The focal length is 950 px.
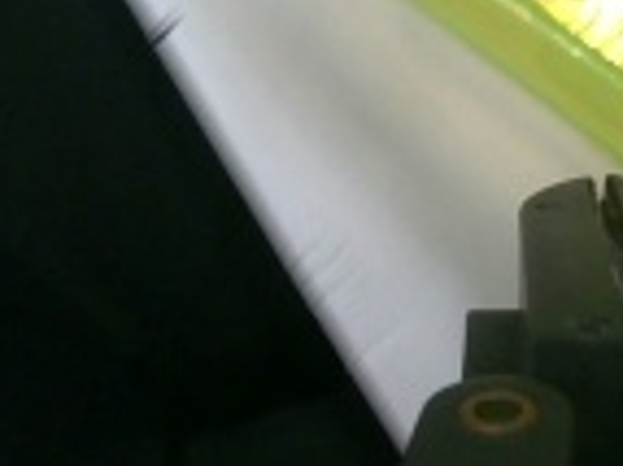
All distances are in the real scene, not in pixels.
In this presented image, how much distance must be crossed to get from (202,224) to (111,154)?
0.073 feet

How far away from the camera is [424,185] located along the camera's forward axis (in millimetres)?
155

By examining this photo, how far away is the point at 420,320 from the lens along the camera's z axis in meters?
0.151

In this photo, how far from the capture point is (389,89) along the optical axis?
0.159 meters

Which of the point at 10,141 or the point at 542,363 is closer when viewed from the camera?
the point at 542,363

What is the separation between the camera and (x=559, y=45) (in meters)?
0.157

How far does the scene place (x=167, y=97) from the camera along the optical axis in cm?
17.5

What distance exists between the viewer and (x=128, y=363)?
17.4 cm

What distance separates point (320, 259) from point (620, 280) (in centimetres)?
8.1

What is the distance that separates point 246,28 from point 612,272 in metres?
0.101

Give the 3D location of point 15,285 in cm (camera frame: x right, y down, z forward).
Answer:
(-5.1, 0.9, 18.4)

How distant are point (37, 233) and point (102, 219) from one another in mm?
13

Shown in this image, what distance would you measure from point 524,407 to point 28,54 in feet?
0.468

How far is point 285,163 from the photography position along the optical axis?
6.47 inches

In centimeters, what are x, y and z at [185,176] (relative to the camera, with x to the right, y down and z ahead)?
(-2.1, -1.0, 17.2)

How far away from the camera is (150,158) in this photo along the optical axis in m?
0.175

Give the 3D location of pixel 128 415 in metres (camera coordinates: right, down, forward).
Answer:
(-0.030, 0.031, 0.174)

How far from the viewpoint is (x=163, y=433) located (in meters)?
0.170

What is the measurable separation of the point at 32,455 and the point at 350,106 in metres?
0.083
